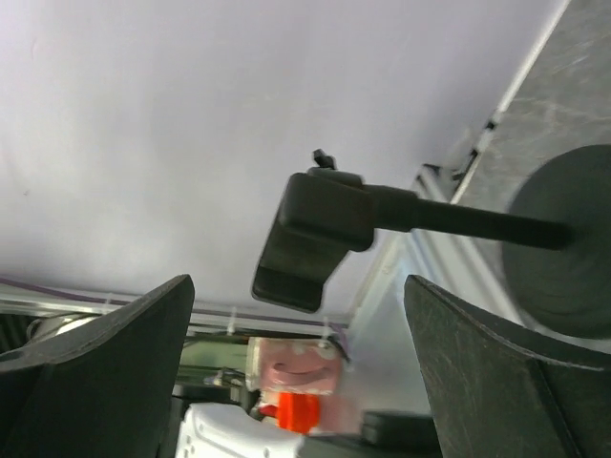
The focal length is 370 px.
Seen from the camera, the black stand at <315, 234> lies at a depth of one hundred thirty-seven millimetres.
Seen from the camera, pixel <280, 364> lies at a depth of five hundred fifty-six millimetres.
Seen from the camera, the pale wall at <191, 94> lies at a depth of three hundred fifty-eight millimetres.
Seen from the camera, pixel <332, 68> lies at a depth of three hundred forty-seven millimetres.
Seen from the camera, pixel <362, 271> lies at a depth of five hundred twenty-seven millimetres.
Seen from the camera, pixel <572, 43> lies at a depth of two hundred fifty-two millimetres.
